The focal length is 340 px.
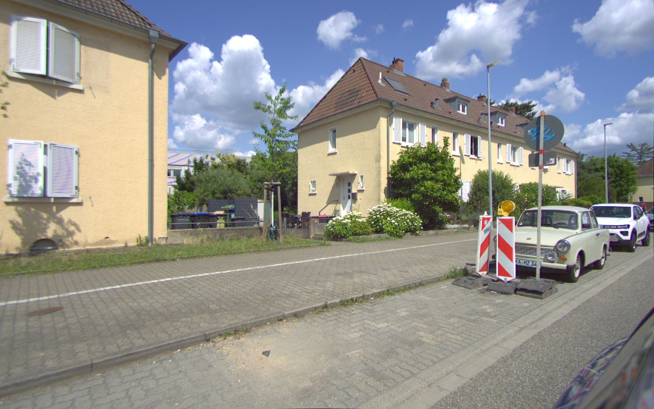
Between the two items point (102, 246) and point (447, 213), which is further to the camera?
point (447, 213)

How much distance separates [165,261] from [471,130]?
20.1m

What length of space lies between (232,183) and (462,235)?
17.1 meters

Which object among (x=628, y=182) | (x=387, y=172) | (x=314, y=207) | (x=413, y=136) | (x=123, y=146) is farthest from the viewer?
(x=628, y=182)

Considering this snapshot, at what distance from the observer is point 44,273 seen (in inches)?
247

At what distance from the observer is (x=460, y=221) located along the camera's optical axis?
60.2ft

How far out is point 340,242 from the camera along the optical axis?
11593mm

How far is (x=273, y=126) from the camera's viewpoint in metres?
10.9

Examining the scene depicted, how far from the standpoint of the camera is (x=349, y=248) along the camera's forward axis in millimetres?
10011

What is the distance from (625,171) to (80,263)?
7826 centimetres

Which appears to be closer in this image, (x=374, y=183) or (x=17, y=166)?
(x=17, y=166)

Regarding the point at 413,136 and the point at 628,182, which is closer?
the point at 413,136

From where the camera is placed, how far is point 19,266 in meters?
6.56

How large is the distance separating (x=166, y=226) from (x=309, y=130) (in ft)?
43.4

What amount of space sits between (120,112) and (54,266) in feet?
15.8

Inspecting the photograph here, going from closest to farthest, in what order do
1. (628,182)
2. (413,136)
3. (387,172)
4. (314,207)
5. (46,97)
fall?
(46,97) → (387,172) → (413,136) → (314,207) → (628,182)

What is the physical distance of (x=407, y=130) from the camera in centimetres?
1827

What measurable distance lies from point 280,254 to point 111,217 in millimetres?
4980

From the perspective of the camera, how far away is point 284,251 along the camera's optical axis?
9473mm

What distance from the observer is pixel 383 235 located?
505 inches

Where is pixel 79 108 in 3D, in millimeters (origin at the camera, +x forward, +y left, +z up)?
(9081, 6540, 2378)

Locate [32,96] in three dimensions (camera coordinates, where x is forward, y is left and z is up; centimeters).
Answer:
(844, 725, 249)

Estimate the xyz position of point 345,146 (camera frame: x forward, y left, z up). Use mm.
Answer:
(19032, -1285, 2922)
